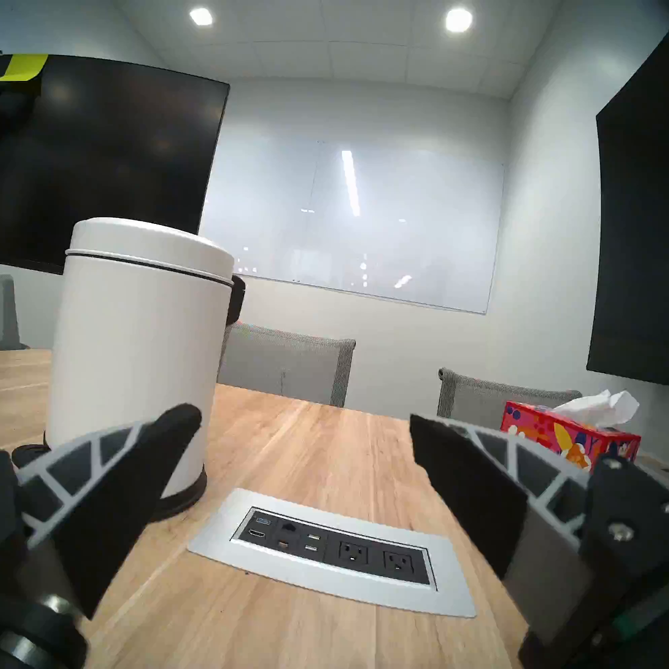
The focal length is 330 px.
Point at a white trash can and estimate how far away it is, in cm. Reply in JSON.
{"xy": [146, 289], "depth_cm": 26.4}
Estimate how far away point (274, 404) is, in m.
0.776
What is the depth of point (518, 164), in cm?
211.2
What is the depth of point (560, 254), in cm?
147.6
